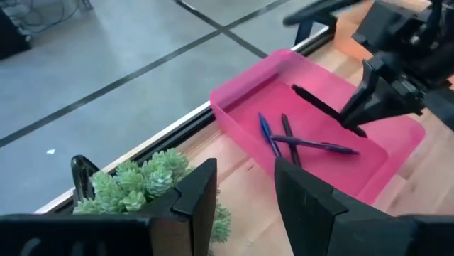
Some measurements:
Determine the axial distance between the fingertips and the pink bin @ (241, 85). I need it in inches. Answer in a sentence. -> The gripper's remaining advance to be level with the pink bin @ (241, 85) is 12.5in.
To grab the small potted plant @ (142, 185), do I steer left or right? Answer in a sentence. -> Compared with the jaws, the small potted plant @ (142, 185) is off to the left.
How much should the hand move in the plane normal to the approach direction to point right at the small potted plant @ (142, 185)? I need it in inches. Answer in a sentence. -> To line the gripper up with the small potted plant @ (142, 185) in its own frame, it should move 3.4in to the left and 2.4in down.
